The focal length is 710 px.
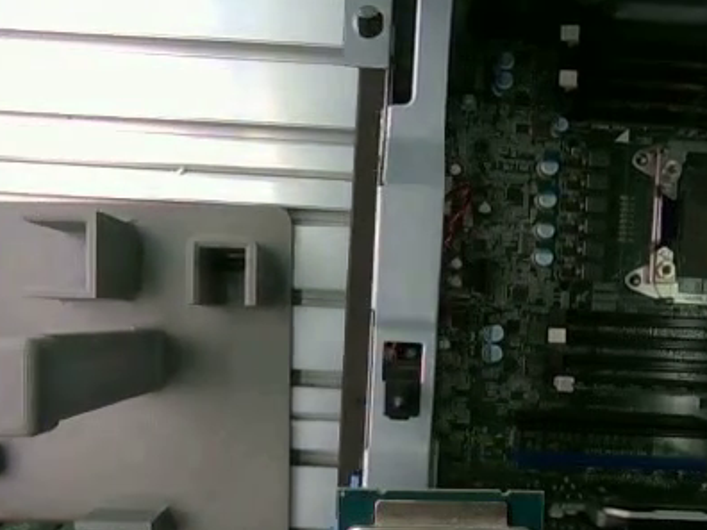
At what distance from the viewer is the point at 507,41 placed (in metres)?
0.335

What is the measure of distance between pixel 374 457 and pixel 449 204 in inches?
7.05

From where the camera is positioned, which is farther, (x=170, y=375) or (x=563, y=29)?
(x=170, y=375)

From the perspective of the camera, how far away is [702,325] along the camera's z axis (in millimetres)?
320

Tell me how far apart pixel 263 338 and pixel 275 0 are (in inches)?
6.49

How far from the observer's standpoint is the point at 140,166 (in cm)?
36.1

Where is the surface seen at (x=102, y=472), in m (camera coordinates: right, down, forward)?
(-0.123, 0.102, 0.346)

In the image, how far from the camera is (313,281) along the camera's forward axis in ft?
1.154

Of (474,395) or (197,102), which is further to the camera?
(197,102)

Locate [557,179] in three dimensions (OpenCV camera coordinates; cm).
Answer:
(9.5, -4.0, 32.9)

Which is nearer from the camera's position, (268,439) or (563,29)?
(563,29)

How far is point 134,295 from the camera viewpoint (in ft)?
1.150

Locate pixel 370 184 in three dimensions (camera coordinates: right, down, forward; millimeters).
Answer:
(8, -37, 333)

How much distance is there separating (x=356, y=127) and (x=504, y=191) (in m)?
0.076

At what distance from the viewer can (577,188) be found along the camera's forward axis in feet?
1.077

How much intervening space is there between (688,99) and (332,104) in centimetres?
16.8

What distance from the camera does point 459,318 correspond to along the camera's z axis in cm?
32.7

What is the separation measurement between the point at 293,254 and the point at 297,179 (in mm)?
37

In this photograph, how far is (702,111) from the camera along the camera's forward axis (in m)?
0.327

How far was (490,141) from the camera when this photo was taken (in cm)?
33.3

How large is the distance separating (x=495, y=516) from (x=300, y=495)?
0.683 ft
